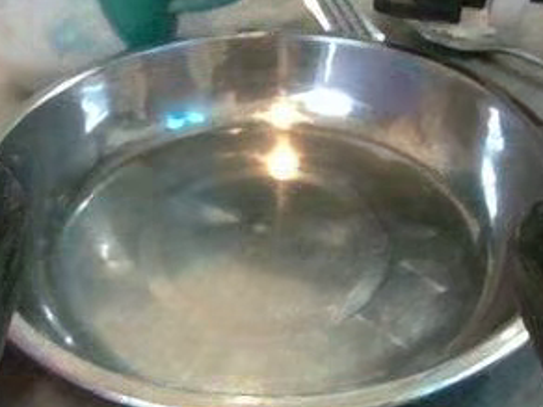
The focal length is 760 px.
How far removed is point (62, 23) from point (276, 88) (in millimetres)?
73

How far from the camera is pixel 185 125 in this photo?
0.787ft

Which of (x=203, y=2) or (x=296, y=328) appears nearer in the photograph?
(x=296, y=328)

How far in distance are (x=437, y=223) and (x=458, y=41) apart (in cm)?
11.1

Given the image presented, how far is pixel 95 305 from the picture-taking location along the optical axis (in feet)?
0.62

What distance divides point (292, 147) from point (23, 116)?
8.3cm

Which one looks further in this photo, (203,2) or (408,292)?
(203,2)

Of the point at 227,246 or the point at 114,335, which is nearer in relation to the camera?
the point at 114,335

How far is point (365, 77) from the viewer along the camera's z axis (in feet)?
0.80

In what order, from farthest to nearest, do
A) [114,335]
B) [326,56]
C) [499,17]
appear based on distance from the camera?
[326,56] → [499,17] → [114,335]

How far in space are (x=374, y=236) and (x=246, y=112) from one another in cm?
6.3

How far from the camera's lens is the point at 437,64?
231 mm

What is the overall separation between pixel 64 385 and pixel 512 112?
13.9 centimetres

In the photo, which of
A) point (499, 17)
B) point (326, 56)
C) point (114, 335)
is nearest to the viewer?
point (114, 335)

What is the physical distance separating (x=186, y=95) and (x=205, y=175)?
1.21 inches

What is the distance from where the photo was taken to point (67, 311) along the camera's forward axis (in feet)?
0.60

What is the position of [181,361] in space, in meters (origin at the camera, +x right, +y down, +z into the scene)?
(-0.022, 0.037, 0.179)

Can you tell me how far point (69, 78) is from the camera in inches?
8.77

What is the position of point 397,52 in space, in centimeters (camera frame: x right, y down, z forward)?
(3.9, -4.7, 23.6)

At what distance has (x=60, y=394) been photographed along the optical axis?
0.17 m

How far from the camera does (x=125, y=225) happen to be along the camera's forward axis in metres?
0.21

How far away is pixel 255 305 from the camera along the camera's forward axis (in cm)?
19.5

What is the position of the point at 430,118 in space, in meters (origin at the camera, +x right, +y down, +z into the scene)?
(0.048, -0.026, 0.233)
